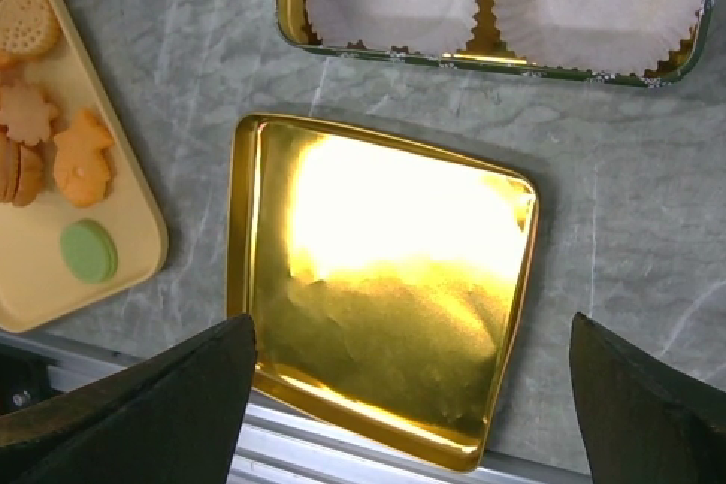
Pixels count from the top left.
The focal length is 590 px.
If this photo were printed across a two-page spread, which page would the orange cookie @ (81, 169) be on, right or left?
left

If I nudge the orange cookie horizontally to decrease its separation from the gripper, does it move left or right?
right

